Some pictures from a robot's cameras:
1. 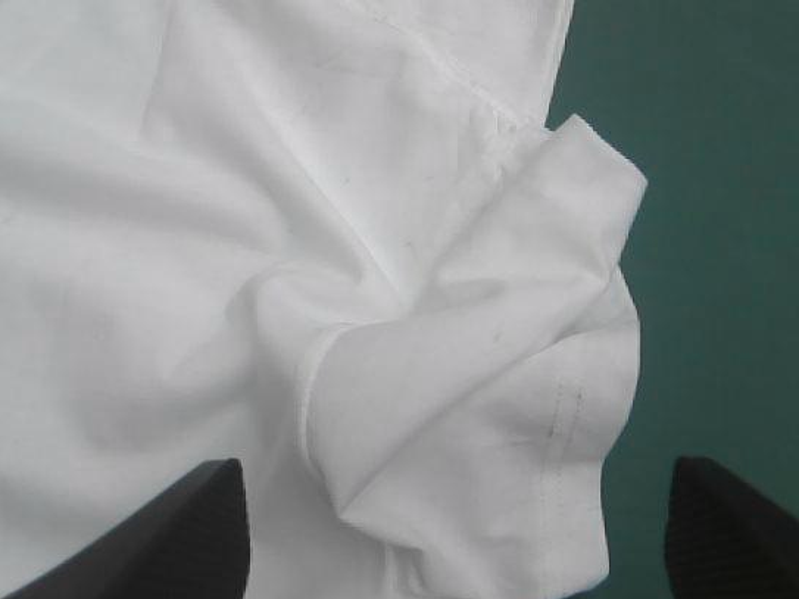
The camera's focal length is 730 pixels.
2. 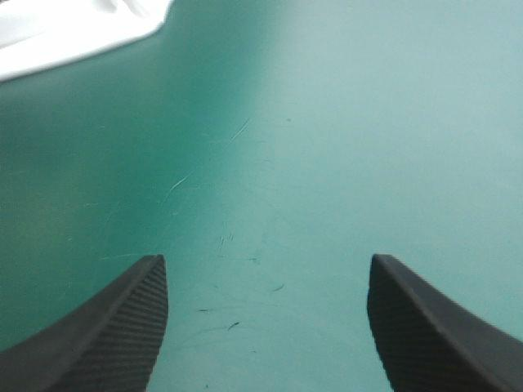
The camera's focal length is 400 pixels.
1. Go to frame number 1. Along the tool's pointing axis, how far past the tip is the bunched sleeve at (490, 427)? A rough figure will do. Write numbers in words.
Nine centimetres.
